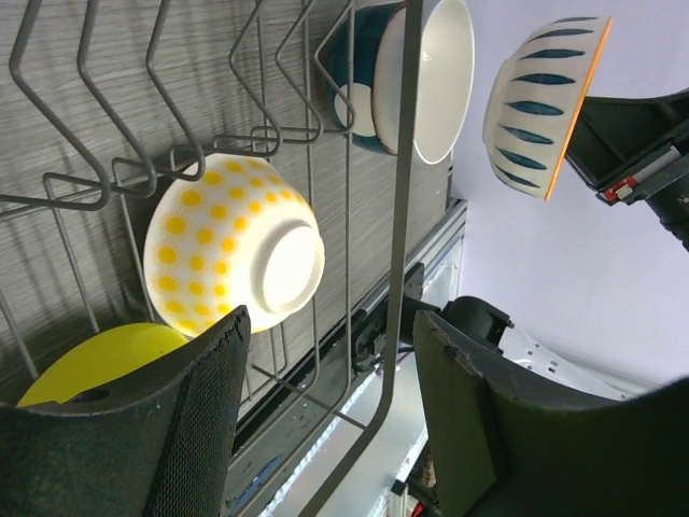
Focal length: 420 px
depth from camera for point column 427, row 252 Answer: approximately 66.2 cm
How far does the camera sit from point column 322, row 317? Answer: approximately 44.5 cm
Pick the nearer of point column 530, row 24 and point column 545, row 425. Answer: point column 545, row 425
